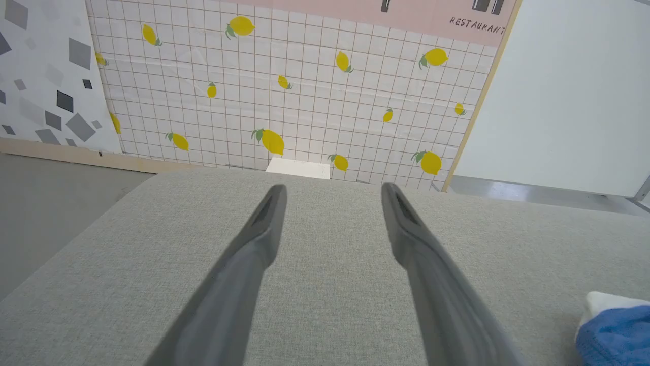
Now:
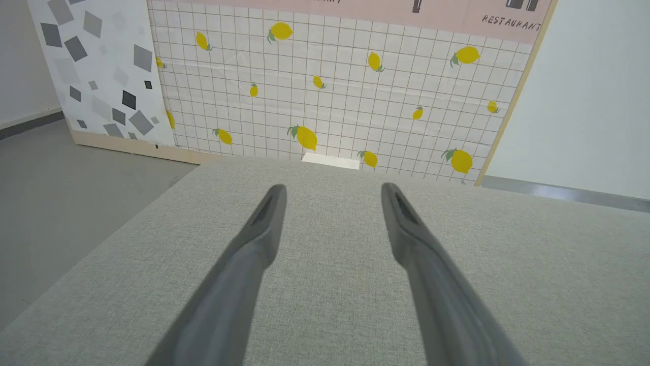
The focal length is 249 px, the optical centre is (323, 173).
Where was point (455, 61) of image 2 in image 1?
[423, 63]
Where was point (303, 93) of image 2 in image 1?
[268, 94]
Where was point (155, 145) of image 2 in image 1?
[98, 153]
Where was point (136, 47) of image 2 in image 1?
[71, 40]
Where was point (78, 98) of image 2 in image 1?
[3, 100]
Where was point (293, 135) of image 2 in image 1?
[258, 139]
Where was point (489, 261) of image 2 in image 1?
[483, 287]
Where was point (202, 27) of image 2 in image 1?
[150, 19]
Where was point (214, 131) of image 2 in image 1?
[167, 135]
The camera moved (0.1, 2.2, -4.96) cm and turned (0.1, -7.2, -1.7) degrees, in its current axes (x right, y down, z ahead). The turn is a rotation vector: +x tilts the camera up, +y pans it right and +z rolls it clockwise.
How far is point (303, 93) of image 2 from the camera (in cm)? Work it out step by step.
In image 1: (268, 94)
Lens distortion: small
Corrected for the turn = (268, 94) rotated by (-0.1, 7.2, 1.7) degrees = (302, 95)
Parallax in y = 95 − 93 = 2 px, too small to triangulate
Estimated depth ≈ 86.4 cm
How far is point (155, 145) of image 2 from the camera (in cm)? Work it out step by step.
In image 1: (98, 153)
Lens distortion: too large to triangulate
Estimated depth ≈ 105.7 cm
